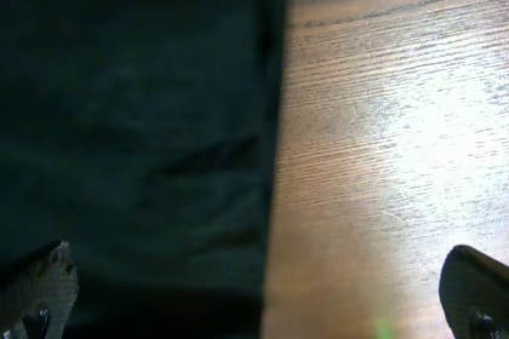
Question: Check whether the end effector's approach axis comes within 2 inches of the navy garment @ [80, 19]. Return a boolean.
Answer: False

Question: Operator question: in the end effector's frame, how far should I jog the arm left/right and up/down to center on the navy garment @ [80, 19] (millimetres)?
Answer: 75 millimetres to the left, 41 millimetres up.

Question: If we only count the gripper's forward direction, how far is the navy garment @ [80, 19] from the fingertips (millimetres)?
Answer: About 95 millimetres.

